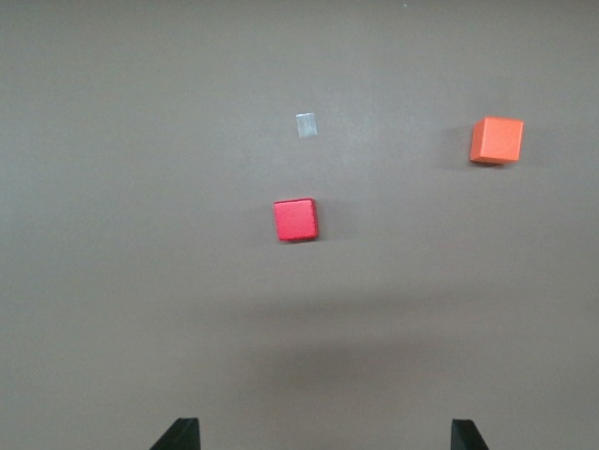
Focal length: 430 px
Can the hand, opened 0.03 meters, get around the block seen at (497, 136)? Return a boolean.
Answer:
False
